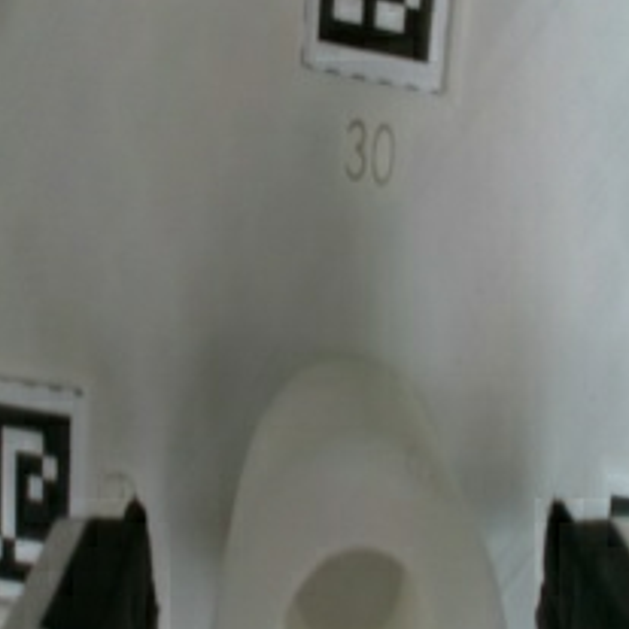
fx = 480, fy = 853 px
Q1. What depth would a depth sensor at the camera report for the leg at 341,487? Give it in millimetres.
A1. approximately 64 millimetres

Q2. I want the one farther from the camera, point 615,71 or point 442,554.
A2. point 615,71

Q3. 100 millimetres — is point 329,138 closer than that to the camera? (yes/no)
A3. yes

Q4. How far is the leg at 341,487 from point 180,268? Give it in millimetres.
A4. approximately 41 millimetres

